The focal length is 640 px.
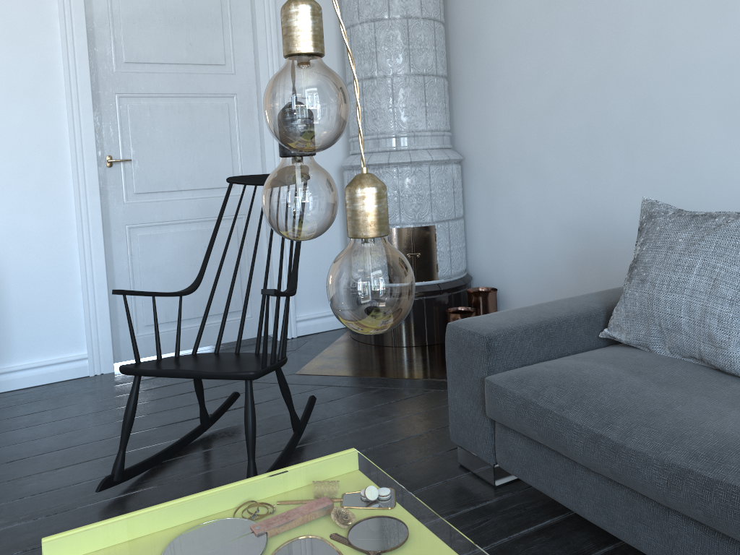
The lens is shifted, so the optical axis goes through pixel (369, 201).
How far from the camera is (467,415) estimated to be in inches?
79.3

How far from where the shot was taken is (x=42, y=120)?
10.6ft

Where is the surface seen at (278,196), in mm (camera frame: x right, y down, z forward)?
(-84, -4, 583)

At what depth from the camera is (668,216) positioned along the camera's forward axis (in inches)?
80.2

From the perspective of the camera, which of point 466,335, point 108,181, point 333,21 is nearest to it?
point 466,335

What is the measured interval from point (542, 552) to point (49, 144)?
290 cm

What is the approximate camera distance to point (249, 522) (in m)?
9.50

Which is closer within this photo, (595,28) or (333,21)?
(595,28)

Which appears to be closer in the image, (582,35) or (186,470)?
(186,470)

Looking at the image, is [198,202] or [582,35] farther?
[198,202]

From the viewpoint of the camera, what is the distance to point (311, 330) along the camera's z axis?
3.94 m

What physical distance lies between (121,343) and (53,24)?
1718 mm

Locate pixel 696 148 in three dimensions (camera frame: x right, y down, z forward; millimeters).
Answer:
(1285, -209, 2506)

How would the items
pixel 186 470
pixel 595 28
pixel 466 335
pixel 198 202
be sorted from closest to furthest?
1. pixel 466 335
2. pixel 186 470
3. pixel 595 28
4. pixel 198 202

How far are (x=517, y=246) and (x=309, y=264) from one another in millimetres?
1278

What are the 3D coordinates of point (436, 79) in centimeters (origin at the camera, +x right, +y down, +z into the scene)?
(38, -70, 362)

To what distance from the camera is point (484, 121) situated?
364 centimetres

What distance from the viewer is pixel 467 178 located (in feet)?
12.5

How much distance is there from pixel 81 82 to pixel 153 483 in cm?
211

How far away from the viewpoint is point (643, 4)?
8.75 feet

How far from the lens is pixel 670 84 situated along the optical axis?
8.47 ft

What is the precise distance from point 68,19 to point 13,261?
1.26m

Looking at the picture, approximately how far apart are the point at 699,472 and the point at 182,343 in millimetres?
2940
